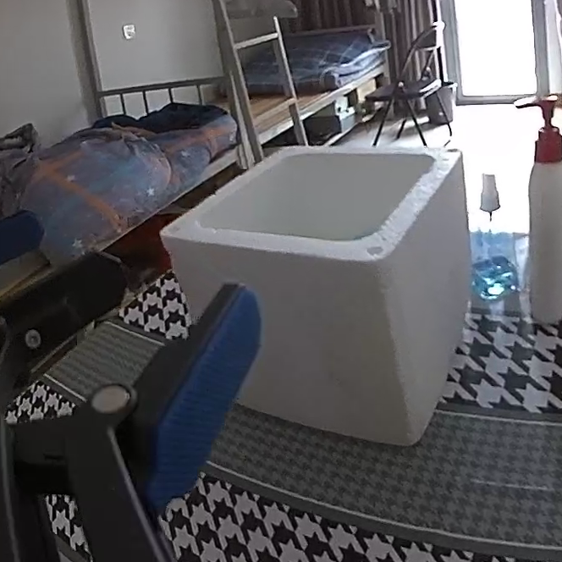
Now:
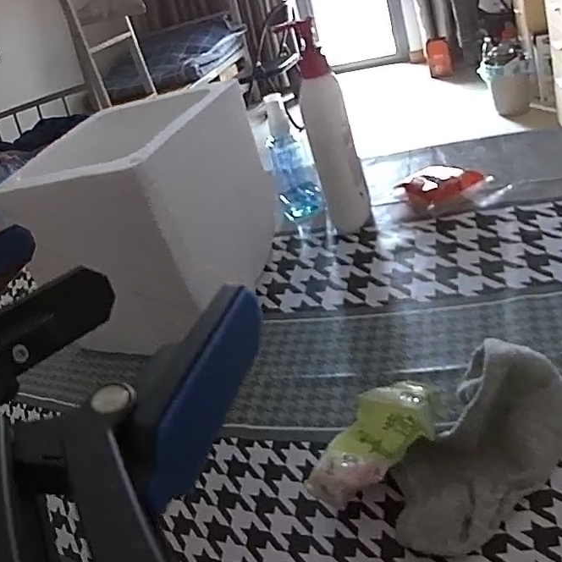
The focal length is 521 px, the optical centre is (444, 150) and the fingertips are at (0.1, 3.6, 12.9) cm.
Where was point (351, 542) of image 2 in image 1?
out of view
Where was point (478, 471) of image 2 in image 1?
out of view
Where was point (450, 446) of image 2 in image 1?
out of view
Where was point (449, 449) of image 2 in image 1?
out of view
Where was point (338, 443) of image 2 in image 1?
out of view
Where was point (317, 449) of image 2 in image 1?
out of view
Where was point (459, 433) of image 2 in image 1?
out of view
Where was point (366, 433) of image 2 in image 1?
out of view
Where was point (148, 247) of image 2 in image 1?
[366, 339]
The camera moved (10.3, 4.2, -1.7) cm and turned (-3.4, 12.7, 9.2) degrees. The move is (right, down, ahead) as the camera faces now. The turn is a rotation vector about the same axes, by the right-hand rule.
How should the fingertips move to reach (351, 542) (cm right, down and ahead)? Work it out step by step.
Match in image 1: out of view, so can't triangulate
Depth by eye ≈ 20.1 cm
Right of the camera ≈ -4.6 cm
Down from the camera ≈ 19.5 cm
From the fingertips = (right, down, depth) - fingertips = (-4.6, 19.5, 20.1) - (0.1, 3.6, 12.9) = (-4.7, 15.9, 7.2) cm
Between the fingers? no
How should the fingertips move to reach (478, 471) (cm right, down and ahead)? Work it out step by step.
Match in image 1: out of view, so can't triangulate
Depth by eye ≈ 22.6 cm
Right of the camera ≈ 1.7 cm
Down from the camera ≈ 16.2 cm
From the fingertips = (right, down, depth) - fingertips = (1.7, 16.2, 22.6) - (0.1, 3.6, 12.9) = (1.6, 12.6, 9.7) cm
Between the fingers? no
